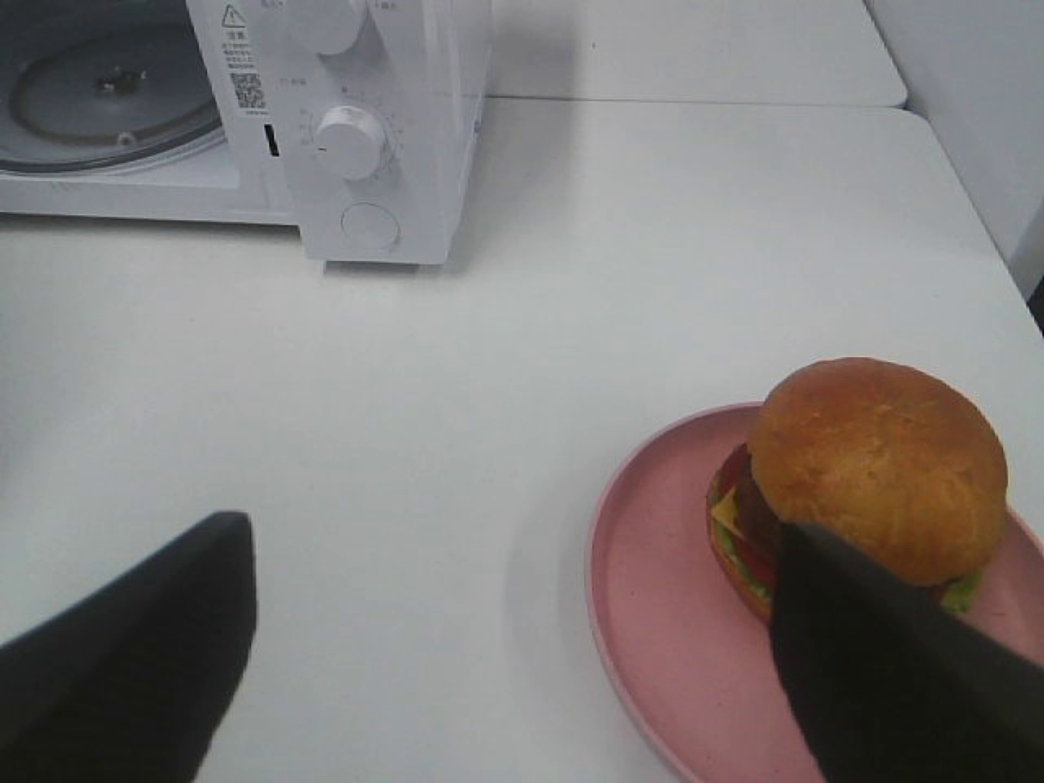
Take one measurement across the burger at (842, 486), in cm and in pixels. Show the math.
Physical size: about 12.2 cm
Endpoints: (709, 492), (1007, 480)
Size in the image = sqrt((1007 - 709)^2 + (492 - 480)^2) = 298 px
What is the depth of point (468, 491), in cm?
41.1
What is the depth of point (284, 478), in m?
0.42
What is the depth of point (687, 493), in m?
0.39
